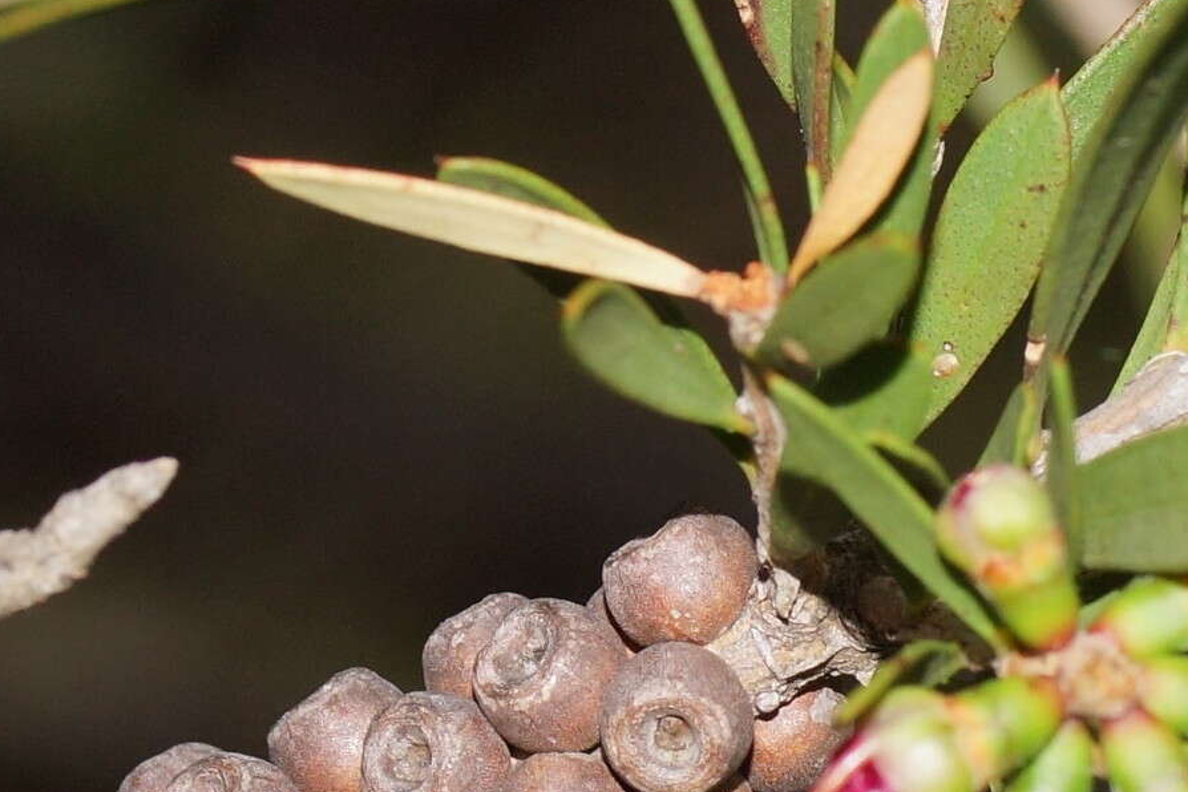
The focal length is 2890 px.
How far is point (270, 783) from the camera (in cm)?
11.1
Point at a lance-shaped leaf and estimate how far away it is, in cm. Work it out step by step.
Pixel: (481, 221)
Endpoints: (237, 161), (704, 275)
Size in the image = √((704 − 237)² + (275 − 161)²) = 481 px
Physical size ≈ 1.6 cm
Distance = focal length × physical size / size in the image = 2890 × 1.6 / 481 = 9.6 cm
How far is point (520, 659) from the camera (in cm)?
10.9
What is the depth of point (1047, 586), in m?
0.09
